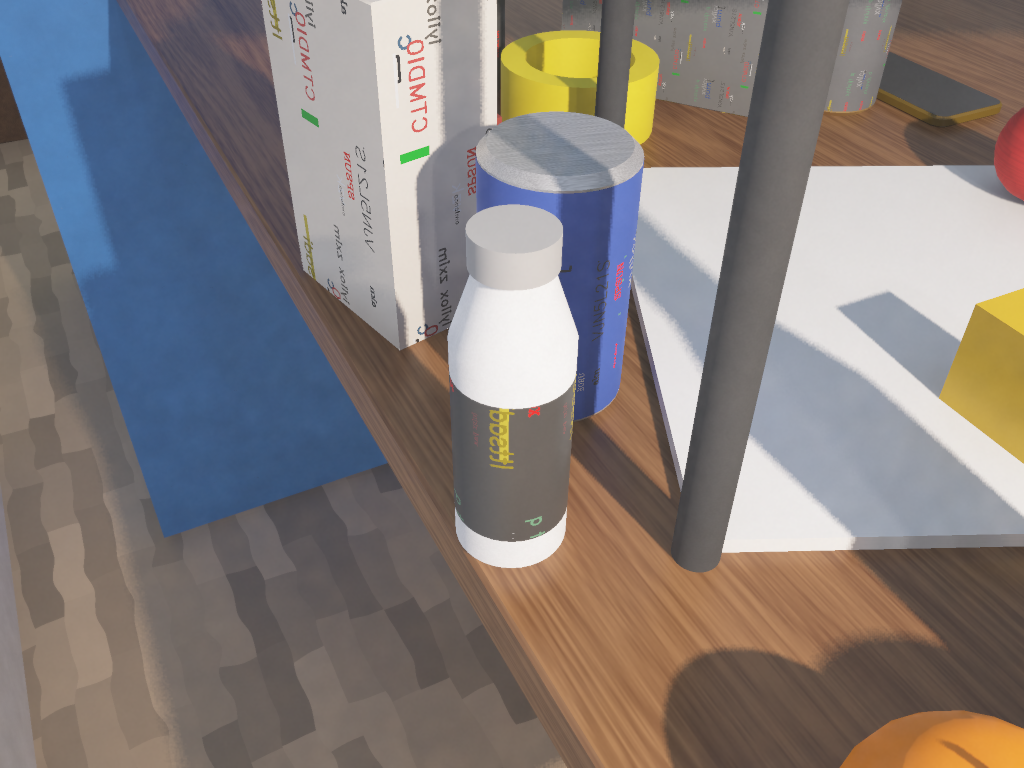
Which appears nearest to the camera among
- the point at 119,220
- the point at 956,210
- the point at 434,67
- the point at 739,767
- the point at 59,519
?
the point at 739,767

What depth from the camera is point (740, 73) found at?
663 mm

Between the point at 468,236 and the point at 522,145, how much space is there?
9.3 cm

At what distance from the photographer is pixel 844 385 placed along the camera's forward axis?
1.408ft

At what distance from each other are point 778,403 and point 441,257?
17.0 cm

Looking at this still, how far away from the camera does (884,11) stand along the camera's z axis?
0.635m

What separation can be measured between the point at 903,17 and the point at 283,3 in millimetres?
667

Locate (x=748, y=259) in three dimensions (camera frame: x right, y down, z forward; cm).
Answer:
(6.8, -3.6, 26.7)

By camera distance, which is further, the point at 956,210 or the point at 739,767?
the point at 956,210

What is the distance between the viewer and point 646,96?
0.623m

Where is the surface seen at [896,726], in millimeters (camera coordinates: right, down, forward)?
(102, 91, 247)

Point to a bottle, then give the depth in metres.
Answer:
(512, 388), 0.298 metres

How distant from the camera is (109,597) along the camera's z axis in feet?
4.419

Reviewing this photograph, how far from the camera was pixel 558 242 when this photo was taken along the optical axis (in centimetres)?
28.1

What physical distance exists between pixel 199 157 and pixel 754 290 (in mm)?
985

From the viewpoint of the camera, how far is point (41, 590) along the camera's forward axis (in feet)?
4.447

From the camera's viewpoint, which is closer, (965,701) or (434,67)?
(965,701)

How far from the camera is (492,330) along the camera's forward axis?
29.1cm
